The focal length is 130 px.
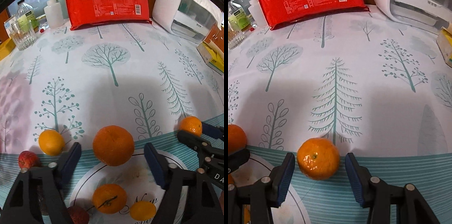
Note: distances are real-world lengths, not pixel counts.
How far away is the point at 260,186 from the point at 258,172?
0.292ft

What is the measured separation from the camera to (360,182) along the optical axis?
0.234 ft

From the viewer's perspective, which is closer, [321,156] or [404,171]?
[321,156]

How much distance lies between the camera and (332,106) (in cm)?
15.5

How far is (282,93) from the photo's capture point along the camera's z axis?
0.17 m

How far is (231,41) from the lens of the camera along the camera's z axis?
0.26 metres

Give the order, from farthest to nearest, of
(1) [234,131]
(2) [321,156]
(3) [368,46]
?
(3) [368,46], (1) [234,131], (2) [321,156]

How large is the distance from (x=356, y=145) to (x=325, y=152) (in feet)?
0.15

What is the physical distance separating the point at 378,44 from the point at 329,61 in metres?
0.11

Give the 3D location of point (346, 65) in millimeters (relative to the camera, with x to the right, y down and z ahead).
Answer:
(12, -73, 186)

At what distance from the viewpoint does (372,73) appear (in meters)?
0.18

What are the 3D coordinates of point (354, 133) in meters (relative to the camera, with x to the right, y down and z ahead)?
(0.017, 0.024, 0.140)

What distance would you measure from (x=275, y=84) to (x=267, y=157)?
0.12m

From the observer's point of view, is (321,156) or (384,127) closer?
(321,156)

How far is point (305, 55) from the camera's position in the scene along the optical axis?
203 millimetres

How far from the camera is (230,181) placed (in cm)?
10.1

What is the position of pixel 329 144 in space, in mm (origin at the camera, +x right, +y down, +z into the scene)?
(-8, 28, 106)

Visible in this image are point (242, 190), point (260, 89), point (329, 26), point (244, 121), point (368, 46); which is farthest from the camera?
point (329, 26)

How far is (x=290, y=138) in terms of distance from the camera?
140 mm

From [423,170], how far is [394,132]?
0.206 ft

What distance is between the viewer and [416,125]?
5.50 inches

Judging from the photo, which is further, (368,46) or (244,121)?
(368,46)

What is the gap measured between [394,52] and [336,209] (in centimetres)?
25.5
